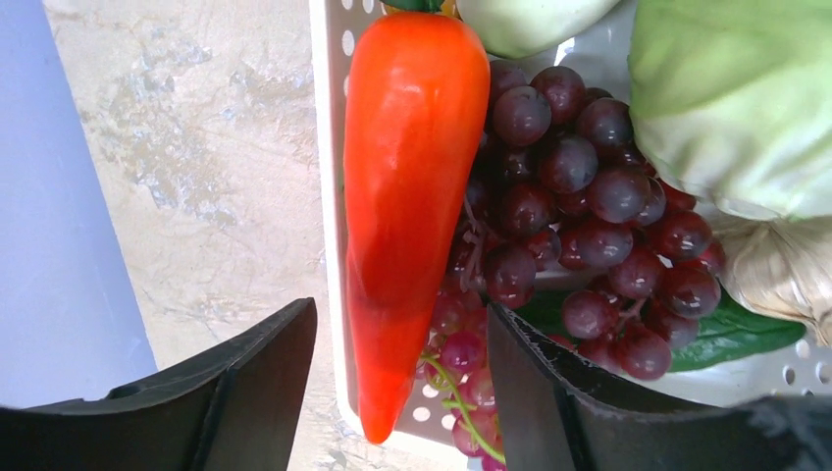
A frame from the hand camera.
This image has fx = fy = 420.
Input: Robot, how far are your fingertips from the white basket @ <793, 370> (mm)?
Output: 186
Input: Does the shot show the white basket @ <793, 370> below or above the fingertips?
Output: below
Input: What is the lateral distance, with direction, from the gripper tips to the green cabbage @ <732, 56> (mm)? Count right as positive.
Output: 85
